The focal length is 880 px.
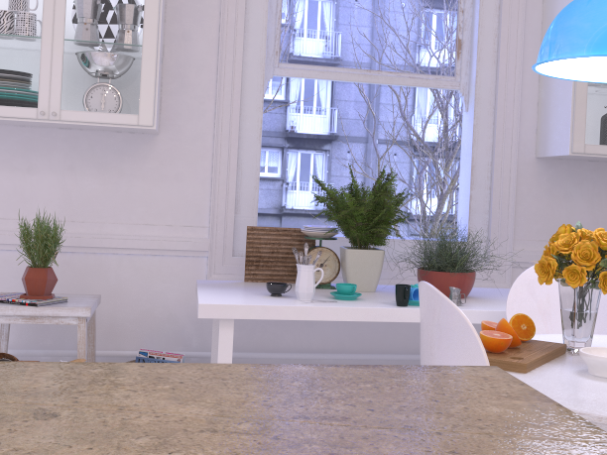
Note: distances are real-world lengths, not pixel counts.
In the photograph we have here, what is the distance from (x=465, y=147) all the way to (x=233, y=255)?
4.14 ft

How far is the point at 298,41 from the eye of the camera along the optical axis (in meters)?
4.19

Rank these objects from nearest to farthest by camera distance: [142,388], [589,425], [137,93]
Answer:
1. [589,425]
2. [142,388]
3. [137,93]

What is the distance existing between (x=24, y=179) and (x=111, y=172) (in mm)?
367

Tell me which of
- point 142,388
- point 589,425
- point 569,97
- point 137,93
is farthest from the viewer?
point 569,97

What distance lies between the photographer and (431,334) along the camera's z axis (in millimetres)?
1850

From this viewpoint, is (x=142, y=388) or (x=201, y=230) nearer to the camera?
(x=142, y=388)

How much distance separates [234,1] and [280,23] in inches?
10.8

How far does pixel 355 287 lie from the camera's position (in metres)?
3.28

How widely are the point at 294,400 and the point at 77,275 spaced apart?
332cm

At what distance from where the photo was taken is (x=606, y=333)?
111 inches

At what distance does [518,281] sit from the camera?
9.88 ft

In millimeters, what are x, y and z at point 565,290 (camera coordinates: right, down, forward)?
(696, 169, 2299)

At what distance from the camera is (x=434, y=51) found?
428 centimetres

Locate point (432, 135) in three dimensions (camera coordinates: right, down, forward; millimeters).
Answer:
(1126, -802, 7570)

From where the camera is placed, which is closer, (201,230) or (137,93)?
(137,93)

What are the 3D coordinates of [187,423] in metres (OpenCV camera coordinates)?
(-0.09, 0.16, 0.72)

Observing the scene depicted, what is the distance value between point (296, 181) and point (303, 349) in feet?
11.3

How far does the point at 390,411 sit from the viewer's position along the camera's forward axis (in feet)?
2.54

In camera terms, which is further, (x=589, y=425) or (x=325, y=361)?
(x=325, y=361)

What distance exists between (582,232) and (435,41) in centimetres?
219

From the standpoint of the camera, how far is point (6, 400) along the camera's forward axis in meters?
0.77

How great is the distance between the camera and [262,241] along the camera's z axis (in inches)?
148
